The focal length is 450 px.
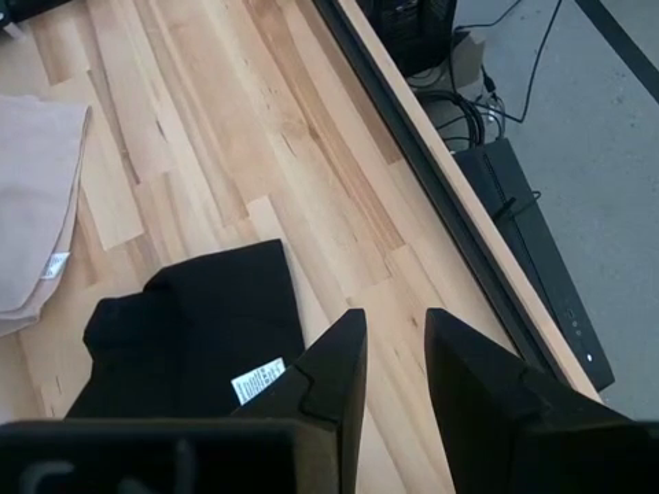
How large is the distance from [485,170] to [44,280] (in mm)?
668

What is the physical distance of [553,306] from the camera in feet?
2.229

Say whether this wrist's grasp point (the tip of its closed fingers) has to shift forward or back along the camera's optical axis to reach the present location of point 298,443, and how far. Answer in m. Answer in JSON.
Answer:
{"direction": "back", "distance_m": 0.072}

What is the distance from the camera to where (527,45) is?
1.400 metres

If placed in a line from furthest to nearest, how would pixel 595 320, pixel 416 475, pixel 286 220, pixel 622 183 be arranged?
1. pixel 622 183
2. pixel 595 320
3. pixel 286 220
4. pixel 416 475

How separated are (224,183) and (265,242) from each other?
0.263 feet

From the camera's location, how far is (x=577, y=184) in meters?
1.245

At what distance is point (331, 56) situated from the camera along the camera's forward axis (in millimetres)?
466

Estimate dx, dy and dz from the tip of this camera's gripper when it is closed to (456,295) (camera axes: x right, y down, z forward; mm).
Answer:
(92, 23, 273)

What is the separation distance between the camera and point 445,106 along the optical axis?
1288 mm

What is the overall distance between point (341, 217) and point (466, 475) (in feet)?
1.117

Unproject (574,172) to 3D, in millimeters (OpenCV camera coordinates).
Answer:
(720, -220, 1256)

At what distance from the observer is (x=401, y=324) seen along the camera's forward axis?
38.0cm

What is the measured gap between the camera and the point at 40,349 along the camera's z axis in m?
0.411

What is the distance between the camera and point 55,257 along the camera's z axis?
423 millimetres

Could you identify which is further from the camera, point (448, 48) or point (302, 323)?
point (448, 48)

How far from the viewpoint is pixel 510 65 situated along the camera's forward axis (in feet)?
4.538

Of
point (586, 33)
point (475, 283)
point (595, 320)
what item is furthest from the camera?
point (586, 33)

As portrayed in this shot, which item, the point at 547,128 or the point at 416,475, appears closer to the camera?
the point at 416,475

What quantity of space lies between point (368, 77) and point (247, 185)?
16.1 centimetres

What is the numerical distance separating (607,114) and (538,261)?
895 mm

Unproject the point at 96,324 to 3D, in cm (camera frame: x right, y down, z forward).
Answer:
(-19.1, 6.4, 38.0)

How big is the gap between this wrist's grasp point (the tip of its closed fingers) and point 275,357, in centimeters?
27.6

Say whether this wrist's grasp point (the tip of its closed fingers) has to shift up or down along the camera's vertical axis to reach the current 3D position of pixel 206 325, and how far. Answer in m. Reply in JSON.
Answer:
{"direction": "down", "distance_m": 0.044}

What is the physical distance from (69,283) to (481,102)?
124.2cm

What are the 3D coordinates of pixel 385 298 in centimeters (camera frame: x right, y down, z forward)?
(4.9, 4.5, 38.8)

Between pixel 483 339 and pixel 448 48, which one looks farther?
pixel 448 48
